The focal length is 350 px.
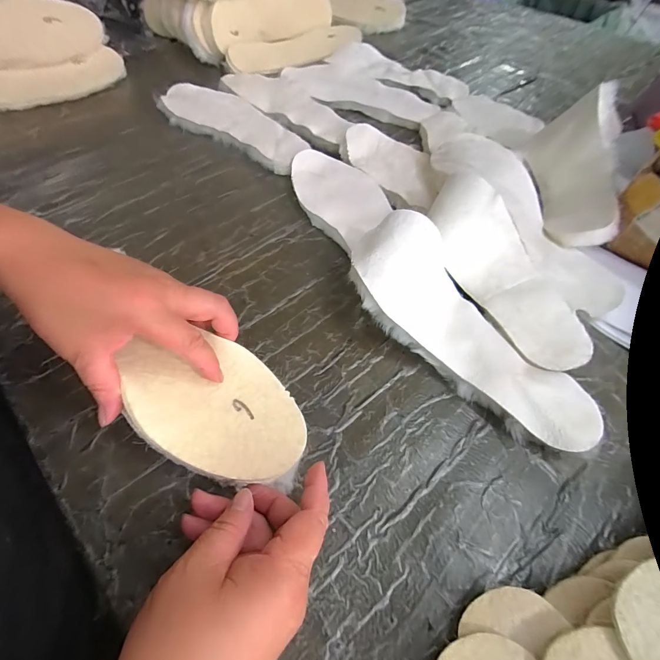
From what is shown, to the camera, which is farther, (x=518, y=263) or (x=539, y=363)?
(x=518, y=263)

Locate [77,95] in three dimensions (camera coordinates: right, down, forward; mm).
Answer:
(-398, -370, 551)

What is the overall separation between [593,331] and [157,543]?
397 millimetres

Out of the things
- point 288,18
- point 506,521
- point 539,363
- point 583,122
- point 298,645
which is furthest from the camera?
point 288,18

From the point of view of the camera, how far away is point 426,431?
10.91 inches

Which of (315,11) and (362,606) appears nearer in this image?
(362,606)

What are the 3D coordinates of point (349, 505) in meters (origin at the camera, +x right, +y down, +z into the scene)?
(0.013, 0.123, 0.245)

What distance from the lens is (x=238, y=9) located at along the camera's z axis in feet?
2.01

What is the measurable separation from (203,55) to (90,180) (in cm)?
33.5

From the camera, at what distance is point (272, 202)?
1.432 feet

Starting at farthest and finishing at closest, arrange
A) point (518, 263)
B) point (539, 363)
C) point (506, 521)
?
1. point (518, 263)
2. point (539, 363)
3. point (506, 521)

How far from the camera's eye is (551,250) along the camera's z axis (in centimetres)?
37.2

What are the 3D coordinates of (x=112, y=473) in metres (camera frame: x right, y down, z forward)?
(-0.157, 0.103, 0.251)

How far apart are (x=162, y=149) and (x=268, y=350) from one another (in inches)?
14.78

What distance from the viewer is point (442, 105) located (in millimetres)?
551

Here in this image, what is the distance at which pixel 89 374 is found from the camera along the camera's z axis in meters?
0.23

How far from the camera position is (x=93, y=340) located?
8.76 inches

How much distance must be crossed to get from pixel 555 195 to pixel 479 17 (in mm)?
672

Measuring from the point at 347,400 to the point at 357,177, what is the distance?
0.30 meters

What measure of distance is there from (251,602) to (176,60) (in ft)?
3.04

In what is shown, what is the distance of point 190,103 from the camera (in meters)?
0.53

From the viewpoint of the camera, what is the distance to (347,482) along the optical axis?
10.01 inches

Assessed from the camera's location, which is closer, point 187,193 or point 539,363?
point 539,363
